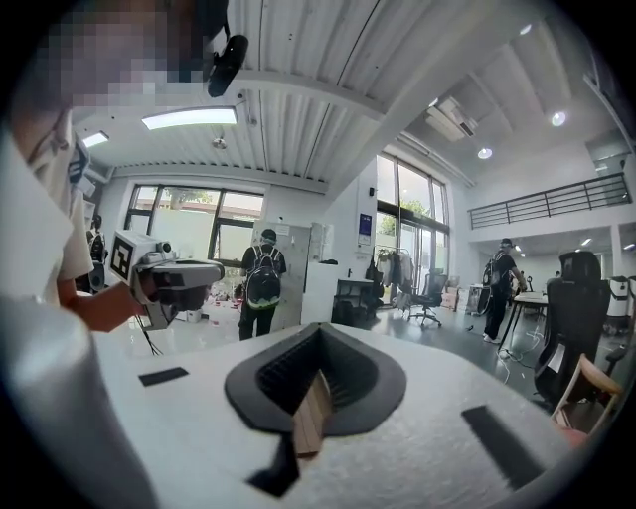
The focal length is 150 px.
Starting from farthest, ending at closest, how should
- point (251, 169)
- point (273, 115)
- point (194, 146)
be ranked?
point (251, 169)
point (194, 146)
point (273, 115)

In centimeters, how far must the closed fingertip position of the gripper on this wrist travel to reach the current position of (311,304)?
238.3

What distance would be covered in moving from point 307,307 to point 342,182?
213.9 cm

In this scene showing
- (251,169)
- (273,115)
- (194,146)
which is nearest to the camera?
(273,115)

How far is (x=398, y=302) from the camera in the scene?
3.11 m

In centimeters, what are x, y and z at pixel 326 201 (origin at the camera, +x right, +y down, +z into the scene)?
(15.3, -102.9, 302.7)

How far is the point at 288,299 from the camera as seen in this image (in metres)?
2.33

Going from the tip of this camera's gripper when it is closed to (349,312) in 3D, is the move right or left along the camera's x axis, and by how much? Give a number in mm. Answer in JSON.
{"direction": "right", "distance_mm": 498}

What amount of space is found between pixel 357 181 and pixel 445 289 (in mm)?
3999

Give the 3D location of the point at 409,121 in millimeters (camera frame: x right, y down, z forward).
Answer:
(853, -1214, 1019)

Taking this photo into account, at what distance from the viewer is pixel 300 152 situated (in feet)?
6.77

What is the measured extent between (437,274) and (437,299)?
0.58 meters

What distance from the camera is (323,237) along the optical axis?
2550 millimetres

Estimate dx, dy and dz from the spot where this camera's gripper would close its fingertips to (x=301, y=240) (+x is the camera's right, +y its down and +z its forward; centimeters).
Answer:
(-27.6, -22.7, 230.5)

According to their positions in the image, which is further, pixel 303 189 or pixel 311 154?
pixel 303 189

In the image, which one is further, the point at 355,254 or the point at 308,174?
the point at 355,254

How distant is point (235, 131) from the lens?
61.98 inches

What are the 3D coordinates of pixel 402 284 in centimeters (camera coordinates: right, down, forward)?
(189.4, 77.0, 309.3)

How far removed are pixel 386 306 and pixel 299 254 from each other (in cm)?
269.5

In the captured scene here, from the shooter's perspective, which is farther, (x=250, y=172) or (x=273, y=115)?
(x=250, y=172)

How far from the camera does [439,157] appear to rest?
11.595 ft

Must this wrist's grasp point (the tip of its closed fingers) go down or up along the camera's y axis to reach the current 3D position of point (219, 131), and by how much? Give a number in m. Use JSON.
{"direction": "up", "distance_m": 1.716}

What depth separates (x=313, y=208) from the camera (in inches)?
116.52

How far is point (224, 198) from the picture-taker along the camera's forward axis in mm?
2784

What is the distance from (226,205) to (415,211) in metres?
5.04

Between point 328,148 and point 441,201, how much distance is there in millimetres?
5097

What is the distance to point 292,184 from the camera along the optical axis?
277.8 centimetres
